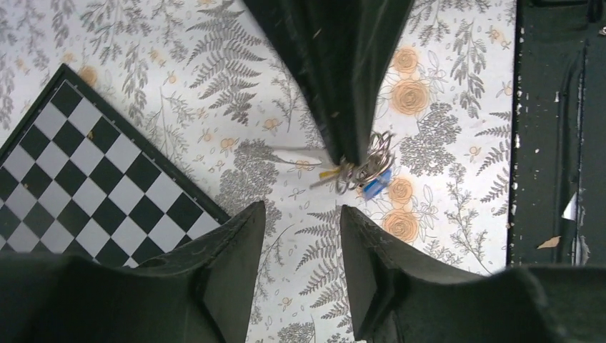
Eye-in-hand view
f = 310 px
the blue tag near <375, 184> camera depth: 35.0 cm
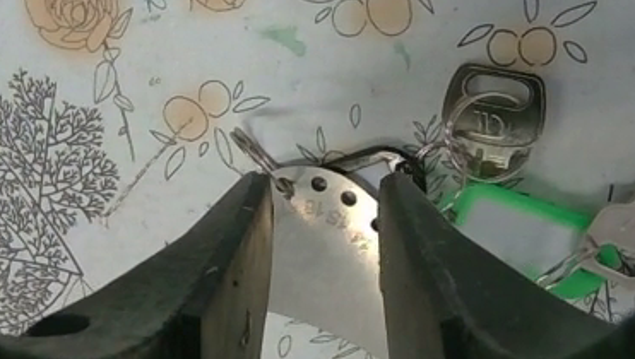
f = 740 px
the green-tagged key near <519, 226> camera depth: 19.0 cm
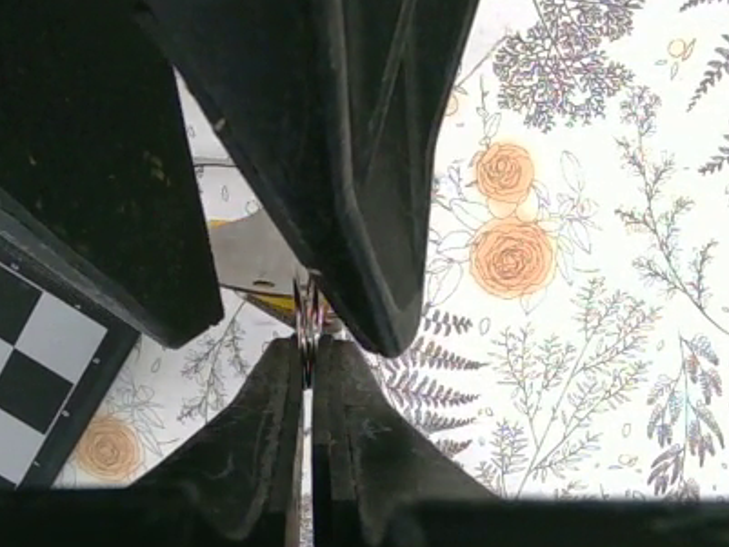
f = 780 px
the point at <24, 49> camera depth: 8.2 cm
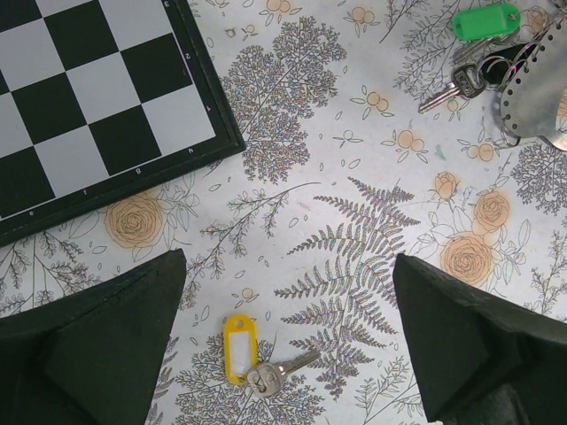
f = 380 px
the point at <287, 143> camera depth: 26.7 cm
